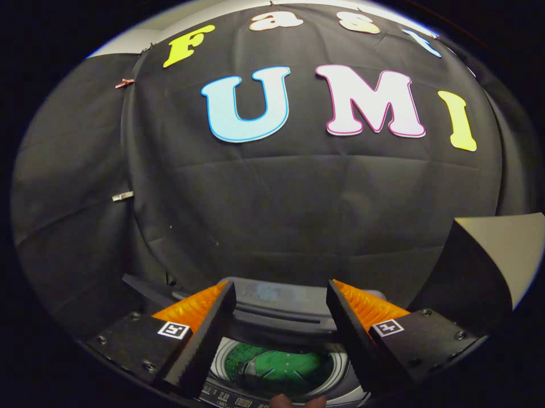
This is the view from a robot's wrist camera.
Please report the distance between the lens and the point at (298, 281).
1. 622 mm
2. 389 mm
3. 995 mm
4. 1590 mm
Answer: 1
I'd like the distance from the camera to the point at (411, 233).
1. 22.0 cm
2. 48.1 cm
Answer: 2
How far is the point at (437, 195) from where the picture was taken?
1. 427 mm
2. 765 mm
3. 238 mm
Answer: 1
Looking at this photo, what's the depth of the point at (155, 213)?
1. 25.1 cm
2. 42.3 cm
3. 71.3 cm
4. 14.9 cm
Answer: 3
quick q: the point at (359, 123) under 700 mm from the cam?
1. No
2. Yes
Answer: 2
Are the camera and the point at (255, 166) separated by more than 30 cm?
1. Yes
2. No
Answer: 1
